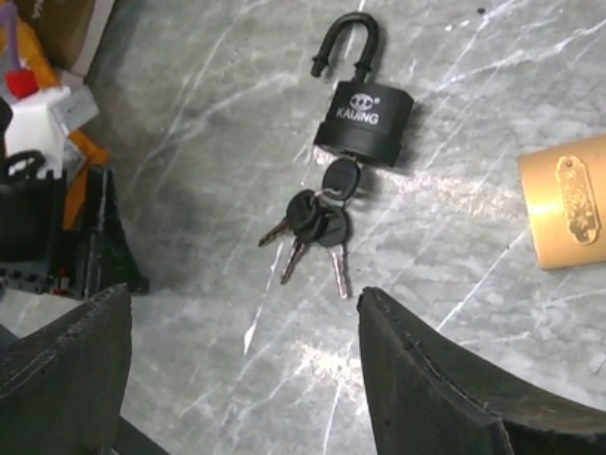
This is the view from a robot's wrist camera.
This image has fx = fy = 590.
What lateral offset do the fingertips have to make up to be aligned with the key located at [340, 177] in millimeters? My estimate is 54 mm to the right.
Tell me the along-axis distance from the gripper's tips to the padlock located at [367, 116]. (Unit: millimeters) I'd say 213 mm.
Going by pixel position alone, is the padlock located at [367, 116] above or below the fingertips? In the 2D image, the padlock located at [367, 116] is above the fingertips.
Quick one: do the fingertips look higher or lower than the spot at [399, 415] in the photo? In the photo, the fingertips appear higher than the spot at [399, 415].
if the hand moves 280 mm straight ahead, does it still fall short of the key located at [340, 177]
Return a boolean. False
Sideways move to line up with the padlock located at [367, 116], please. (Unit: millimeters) Should be 69 mm to the right.
